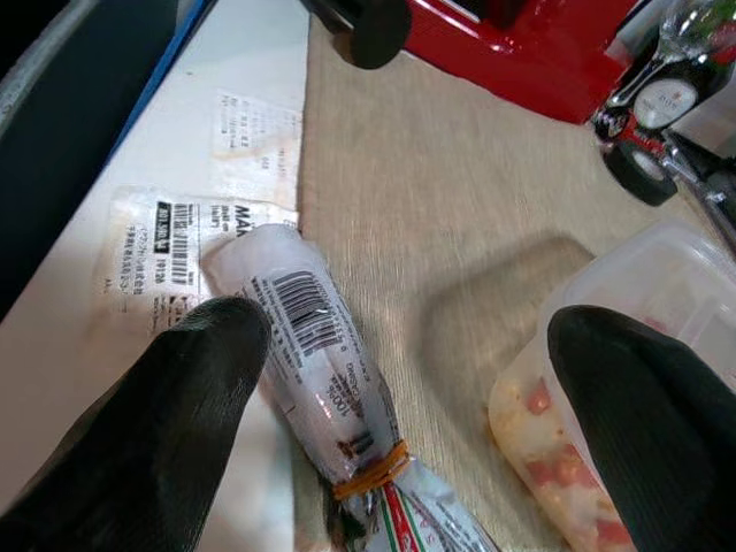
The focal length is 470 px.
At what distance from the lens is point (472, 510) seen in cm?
16.2

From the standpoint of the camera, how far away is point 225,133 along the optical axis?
219 mm

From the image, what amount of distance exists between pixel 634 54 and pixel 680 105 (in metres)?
0.077

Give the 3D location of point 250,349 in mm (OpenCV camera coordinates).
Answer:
(-24, 15, 93)

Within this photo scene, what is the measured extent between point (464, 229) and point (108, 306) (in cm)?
17.8

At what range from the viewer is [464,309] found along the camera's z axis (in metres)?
0.218

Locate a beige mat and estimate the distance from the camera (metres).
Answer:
[460, 230], 0.255 metres

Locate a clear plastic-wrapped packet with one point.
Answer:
(316, 368)

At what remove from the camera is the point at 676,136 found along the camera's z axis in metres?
0.580

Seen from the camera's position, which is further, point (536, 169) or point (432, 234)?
point (536, 169)

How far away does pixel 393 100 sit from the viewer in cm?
31.2

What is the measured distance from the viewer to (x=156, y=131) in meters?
0.201

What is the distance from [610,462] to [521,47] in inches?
14.56

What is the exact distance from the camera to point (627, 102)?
509mm

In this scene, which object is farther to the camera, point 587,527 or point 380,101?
point 380,101

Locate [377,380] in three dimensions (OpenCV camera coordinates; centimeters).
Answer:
(0.2, 3.3, 14.9)

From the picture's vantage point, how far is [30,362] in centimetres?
12.7

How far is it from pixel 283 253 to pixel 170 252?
43 millimetres

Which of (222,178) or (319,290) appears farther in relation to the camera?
(222,178)
